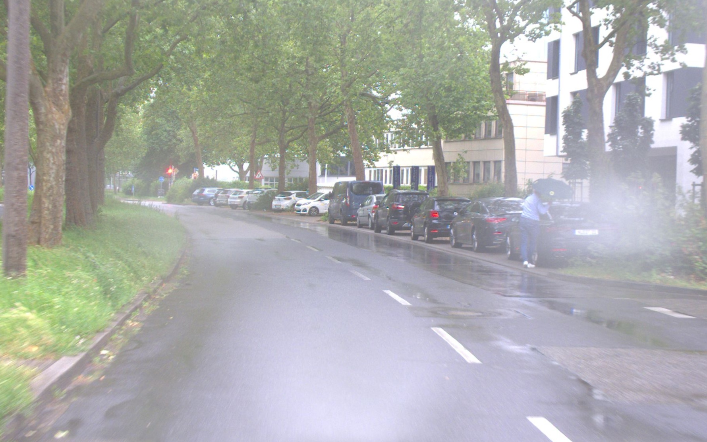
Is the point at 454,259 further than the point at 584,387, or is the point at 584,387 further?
the point at 454,259

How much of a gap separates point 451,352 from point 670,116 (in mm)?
48308

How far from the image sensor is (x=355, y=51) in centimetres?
6828

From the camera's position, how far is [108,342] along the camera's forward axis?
12.7 meters

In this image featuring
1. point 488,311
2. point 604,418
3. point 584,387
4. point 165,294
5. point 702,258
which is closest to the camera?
point 604,418

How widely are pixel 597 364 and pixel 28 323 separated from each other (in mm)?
5110

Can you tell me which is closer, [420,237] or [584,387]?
[584,387]

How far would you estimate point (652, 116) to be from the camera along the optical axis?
53645 mm

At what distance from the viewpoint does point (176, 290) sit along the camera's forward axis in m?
20.0

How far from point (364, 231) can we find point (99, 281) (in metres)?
42.8

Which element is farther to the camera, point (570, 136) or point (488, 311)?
point (570, 136)

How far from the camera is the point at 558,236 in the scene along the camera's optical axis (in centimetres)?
2847

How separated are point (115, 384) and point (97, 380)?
23 cm

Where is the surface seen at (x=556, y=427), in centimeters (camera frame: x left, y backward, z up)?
(-134, -903, -136)

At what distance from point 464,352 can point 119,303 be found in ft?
13.1

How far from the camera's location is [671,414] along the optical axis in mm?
9805

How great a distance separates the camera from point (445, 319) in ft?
52.9

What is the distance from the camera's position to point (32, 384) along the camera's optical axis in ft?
29.0

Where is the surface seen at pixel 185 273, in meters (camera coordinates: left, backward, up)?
(3.02, -24.42, -0.93)

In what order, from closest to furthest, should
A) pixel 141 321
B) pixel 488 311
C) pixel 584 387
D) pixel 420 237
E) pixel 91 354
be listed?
pixel 584 387 < pixel 91 354 < pixel 141 321 < pixel 488 311 < pixel 420 237

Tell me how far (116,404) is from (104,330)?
11.2ft

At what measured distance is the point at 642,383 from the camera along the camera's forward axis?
37.1 feet

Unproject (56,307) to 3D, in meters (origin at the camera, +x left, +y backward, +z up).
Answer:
(2.93, -13.44, -0.85)
